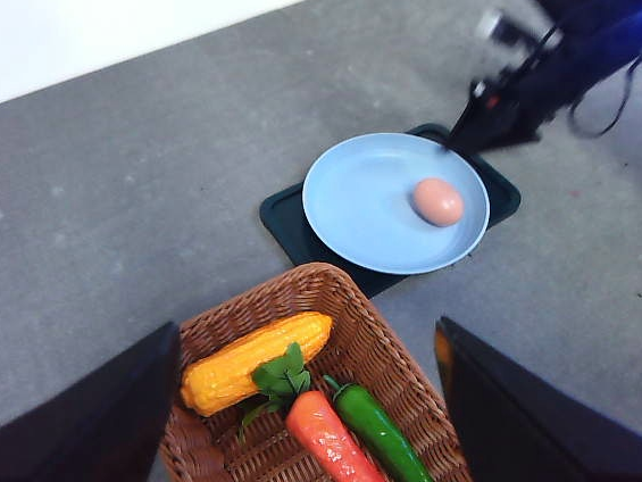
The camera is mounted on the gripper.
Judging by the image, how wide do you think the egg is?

62 mm.

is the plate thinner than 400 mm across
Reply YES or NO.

YES.

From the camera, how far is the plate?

616 mm.

